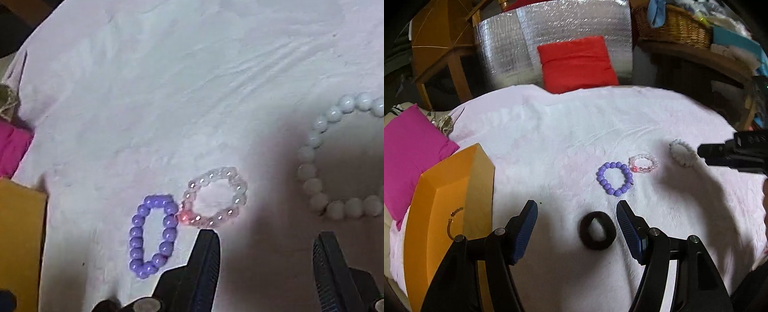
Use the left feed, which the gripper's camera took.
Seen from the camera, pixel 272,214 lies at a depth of 7.5 inches.
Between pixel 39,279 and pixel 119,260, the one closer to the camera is pixel 119,260.
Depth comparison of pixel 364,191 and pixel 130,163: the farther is pixel 130,163.
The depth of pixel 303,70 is 8.6 inches.
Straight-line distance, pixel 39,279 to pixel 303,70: 13.2 inches.
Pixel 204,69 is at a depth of 11.9 inches.
